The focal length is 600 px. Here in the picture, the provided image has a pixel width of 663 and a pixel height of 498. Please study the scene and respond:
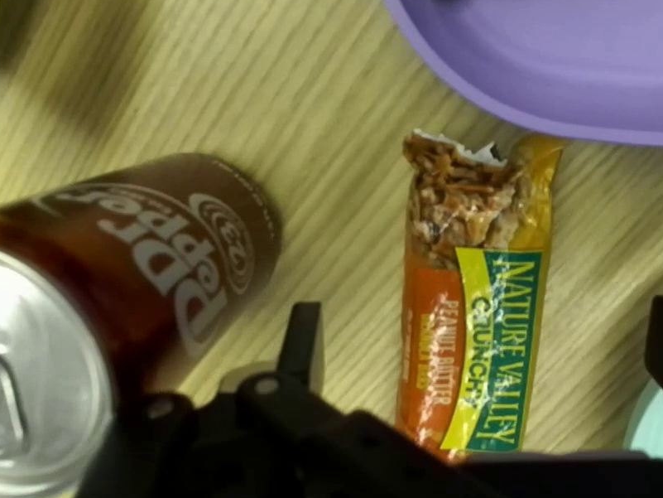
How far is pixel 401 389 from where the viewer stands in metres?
0.188

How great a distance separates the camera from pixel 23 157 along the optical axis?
0.217 m

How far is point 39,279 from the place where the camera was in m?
0.109

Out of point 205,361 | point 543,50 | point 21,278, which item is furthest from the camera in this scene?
point 205,361

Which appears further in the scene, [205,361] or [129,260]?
[205,361]

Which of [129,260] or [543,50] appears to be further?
[543,50]

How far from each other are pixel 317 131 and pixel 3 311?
110 mm

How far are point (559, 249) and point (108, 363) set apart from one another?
0.138m

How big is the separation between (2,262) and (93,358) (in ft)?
0.074

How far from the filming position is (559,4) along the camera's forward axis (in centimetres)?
16.8

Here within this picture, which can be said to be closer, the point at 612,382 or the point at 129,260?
the point at 129,260

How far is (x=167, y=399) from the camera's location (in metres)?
0.111

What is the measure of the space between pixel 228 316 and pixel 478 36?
107 millimetres

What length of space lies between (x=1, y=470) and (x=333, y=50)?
0.138 meters

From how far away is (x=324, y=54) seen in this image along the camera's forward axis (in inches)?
7.37

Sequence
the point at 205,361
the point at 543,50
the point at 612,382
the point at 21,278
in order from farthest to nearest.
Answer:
the point at 205,361
the point at 612,382
the point at 543,50
the point at 21,278

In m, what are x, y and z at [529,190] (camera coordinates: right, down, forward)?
(0.056, -0.016, 0.168)

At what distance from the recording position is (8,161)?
0.219m

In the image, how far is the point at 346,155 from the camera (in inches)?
7.64

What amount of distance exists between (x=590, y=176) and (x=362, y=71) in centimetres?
7.7

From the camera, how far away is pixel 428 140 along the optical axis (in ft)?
0.556

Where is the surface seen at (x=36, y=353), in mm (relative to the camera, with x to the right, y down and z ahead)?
(-53, 19, 112)

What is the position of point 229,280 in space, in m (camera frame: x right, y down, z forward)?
(-0.027, 0.008, 0.163)
